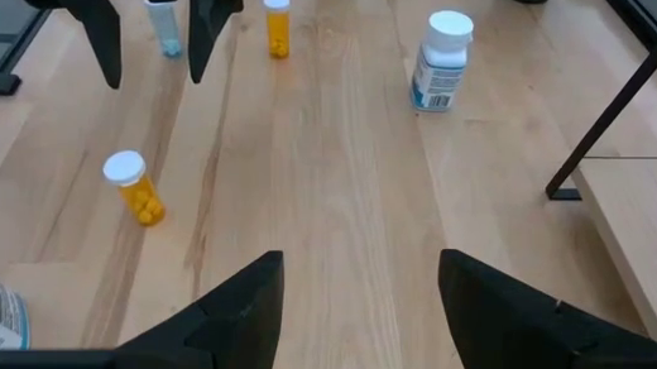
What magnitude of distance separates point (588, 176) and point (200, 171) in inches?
12.17

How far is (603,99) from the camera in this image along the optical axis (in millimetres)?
436

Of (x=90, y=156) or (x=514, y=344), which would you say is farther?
(x=90, y=156)

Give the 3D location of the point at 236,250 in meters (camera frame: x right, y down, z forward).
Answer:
(-0.069, 0.050, 0.307)

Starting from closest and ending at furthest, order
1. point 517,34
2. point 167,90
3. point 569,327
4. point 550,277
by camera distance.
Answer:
point 569,327 < point 550,277 < point 167,90 < point 517,34

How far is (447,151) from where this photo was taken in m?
0.38

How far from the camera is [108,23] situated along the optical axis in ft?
0.85

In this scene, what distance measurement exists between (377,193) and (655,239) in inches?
7.69

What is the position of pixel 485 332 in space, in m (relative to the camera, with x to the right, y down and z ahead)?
(0.031, 0.030, 0.081)

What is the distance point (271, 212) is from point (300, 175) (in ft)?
0.15

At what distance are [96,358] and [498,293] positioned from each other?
6.8 centimetres

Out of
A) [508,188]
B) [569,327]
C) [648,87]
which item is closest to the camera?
[569,327]

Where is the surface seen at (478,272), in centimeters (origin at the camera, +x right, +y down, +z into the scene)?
(3.3, 1.9, 8.9)

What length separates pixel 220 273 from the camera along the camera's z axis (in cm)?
29.5

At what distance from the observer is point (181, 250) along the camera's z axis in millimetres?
304

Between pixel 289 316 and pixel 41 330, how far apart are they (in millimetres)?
165

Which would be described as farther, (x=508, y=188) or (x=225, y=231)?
(x=508, y=188)

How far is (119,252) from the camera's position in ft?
0.99

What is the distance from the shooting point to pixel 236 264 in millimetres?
300

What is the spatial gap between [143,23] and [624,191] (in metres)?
0.52

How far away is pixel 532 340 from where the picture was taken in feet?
0.22

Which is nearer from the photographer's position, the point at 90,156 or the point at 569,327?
the point at 569,327

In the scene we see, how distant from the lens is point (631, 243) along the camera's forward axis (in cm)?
27.4
